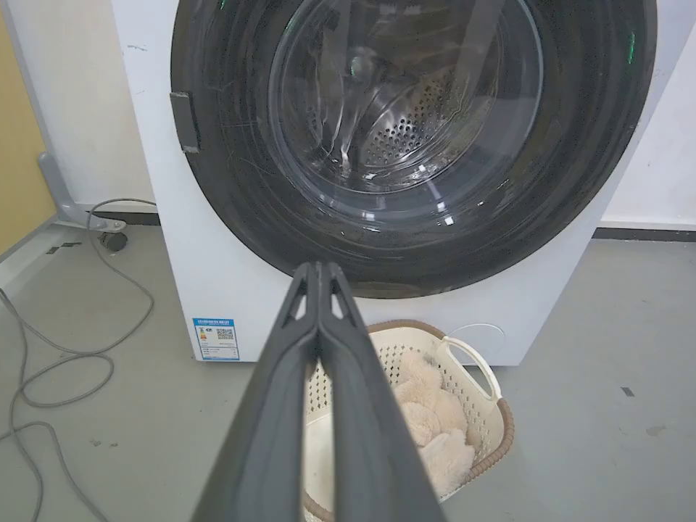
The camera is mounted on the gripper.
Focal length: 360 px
Any washing machine door in view? Return JSON. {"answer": true}
Quick one: depth of the spot at 59,273? (Unit: centimeters) Return JSON. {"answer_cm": 87.0}
